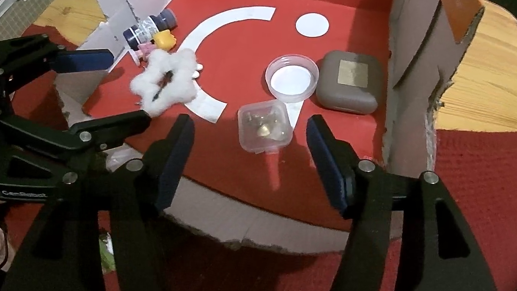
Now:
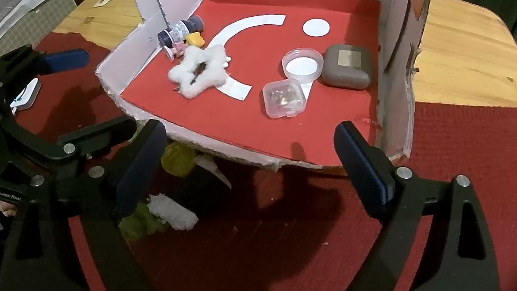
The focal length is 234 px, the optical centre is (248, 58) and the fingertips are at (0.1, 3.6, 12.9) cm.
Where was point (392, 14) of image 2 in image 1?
[408, 12]
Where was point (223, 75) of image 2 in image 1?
[192, 89]
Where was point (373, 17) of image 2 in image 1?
[383, 13]
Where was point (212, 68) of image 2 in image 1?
[178, 80]
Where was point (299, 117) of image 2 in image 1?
[281, 152]
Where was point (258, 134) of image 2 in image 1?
[230, 172]
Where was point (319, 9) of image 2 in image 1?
[317, 1]
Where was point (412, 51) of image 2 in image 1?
[441, 80]
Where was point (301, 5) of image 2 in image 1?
out of view
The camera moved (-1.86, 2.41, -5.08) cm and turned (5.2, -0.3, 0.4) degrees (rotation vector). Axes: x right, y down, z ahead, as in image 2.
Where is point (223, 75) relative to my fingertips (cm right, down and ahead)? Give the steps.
In image 1: (192, 89)
Lens distortion: small
With the camera's turn undone = (192, 89) rotated by (-5.2, 0.3, -0.4) degrees = (193, 111)
Parallax in y = 111 - 75 = 36 px
Pixels from centre = 111 - 58 = 53 px
Depth = (focal length * move down - pixels from centre * move ahead) / parallax = (234 * 2.41 - 53 * (-5.08)) / 36 = (563.94 - (-269.24)) / 36 = 833.18 / 36 = 23.1 cm
Right of the camera = (x - centre x) * depth / focal length = (223 - 248) * 23.1 / 234 = -2.5 cm
Down from the camera = (y - centre y) * depth / focal length = (75 - 58) * 23.1 / 234 = 1.7 cm
Offset = (right, down, depth) - fingertips = (-2.5, 1.7, 23.1) - (0.1, 3.6, 12.9) = (-2.6, -1.9, 10.2) cm
Is that point where the fingertips would close? no
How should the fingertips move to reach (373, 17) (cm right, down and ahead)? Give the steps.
In image 1: (383, 13)
Lens distortion: noticeable, but triangulation still works here
With the camera's turn undone = (383, 13) rotated by (-5.2, 0.3, -0.4) degrees = (383, 34)
Parallax in y = 34 - 17 = 17 px
Pixels from centre = 34 - 58 = -24 px
Depth = (focal length * move down - pixels from centre * move ahead) / parallax = (234 * 2.41 - (-24) * (-5.08)) / 17 = (563.94 - 121.92) / 17 = 442.02 / 17 = 26.0 cm
Right of the camera ≈ 15.8 cm
Down from the camera ≈ -5.2 cm
Offset = (right, down, depth) - fingertips = (15.8, -5.2, 26.0) - (0.1, 3.6, 12.9) = (15.7, -8.8, 13.1) cm
Is that point where the fingertips would close? no
